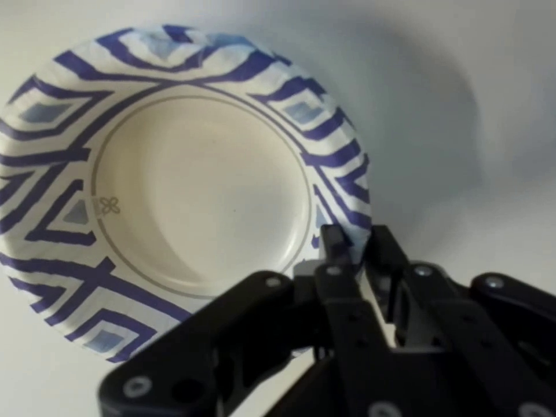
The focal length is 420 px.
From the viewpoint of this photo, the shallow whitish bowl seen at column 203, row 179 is 18.7 centimeters away.
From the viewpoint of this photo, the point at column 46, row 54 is 17.5 centimeters away.
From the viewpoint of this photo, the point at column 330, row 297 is 10.9 centimeters away.
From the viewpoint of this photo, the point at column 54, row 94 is 14.5 centimeters away.
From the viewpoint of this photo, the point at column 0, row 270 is 22.2 centimeters away.
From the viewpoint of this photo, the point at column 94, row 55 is 13.5 centimeters away.
